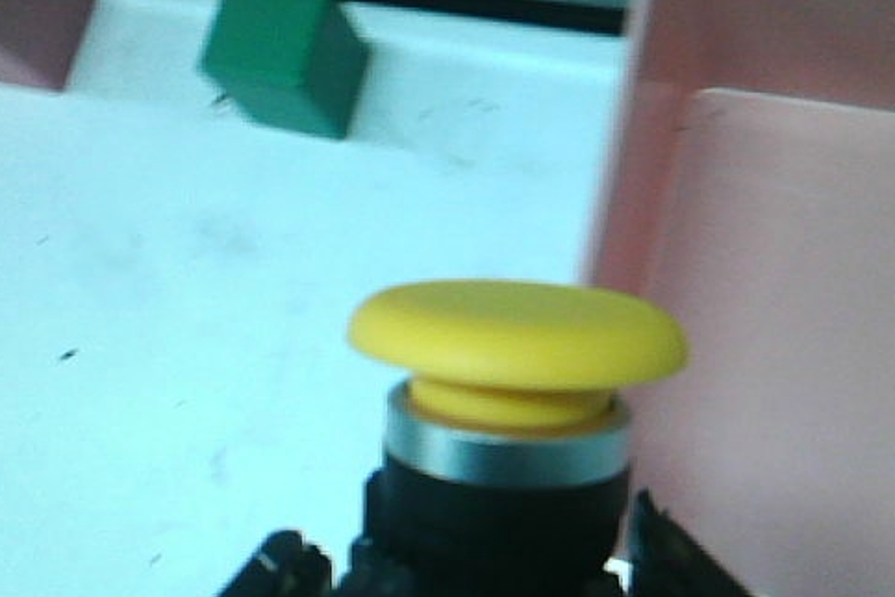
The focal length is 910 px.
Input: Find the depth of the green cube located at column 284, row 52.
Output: About 36.8cm
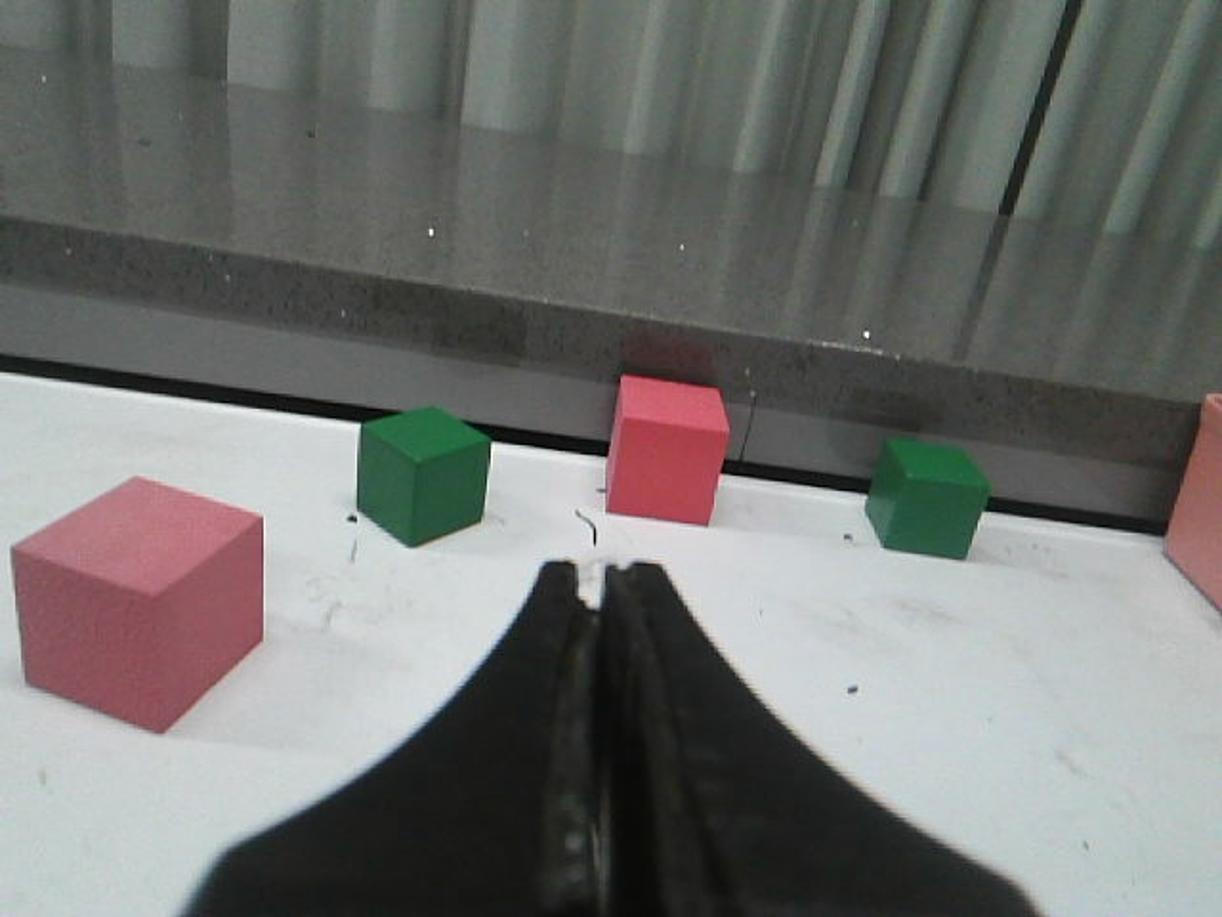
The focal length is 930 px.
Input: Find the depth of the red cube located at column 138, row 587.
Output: About 31.2cm
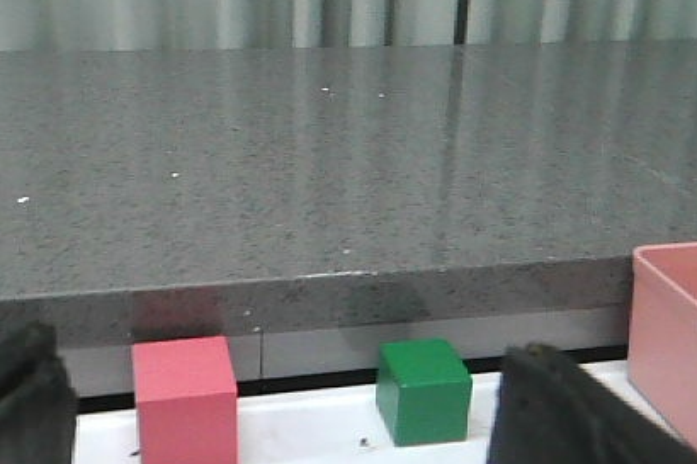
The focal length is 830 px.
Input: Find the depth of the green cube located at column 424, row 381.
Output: About 52.1cm
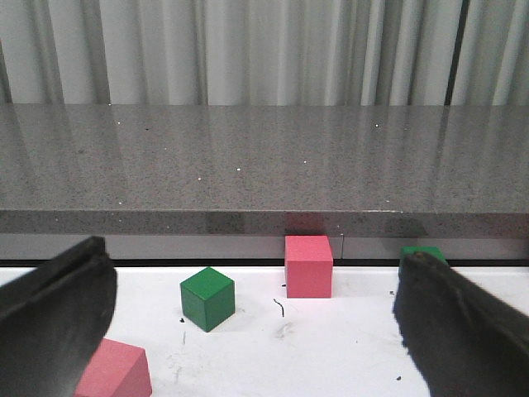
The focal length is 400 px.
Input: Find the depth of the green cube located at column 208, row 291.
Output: About 47.7cm
